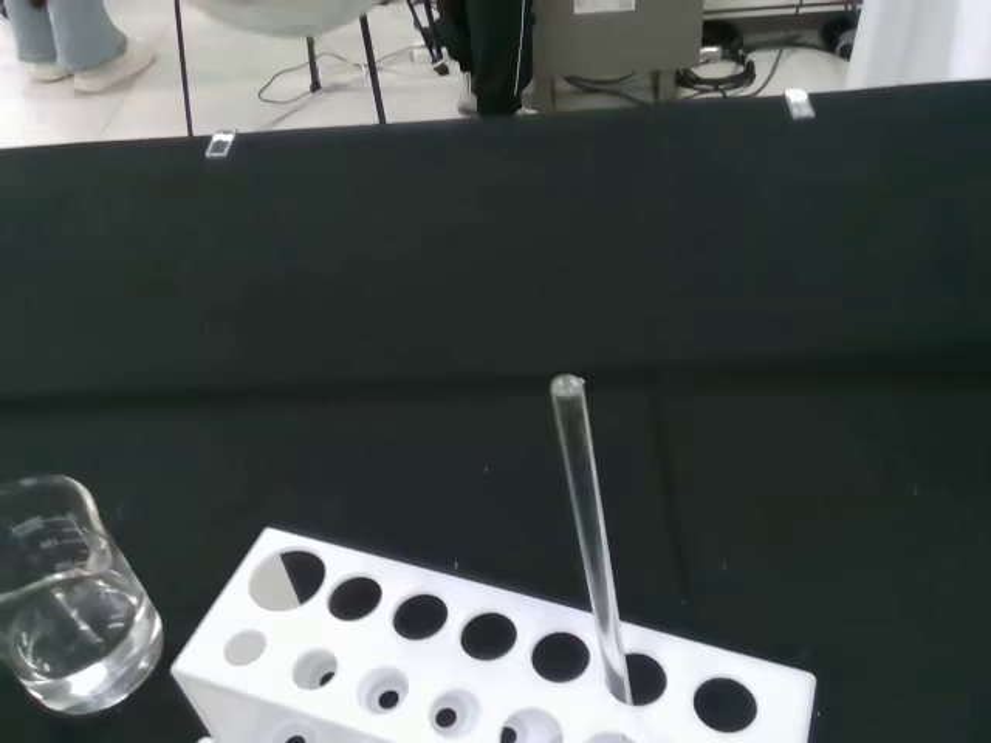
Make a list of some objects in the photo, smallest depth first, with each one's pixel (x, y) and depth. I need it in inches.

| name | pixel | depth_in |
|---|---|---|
| glass stirring rod | [567, 390] | 8.9 |
| white test tube rack | [308, 641] | 14.3 |
| glass beaker | [79, 630] | 16.5 |
| gray metal box | [570, 39] | 86.7 |

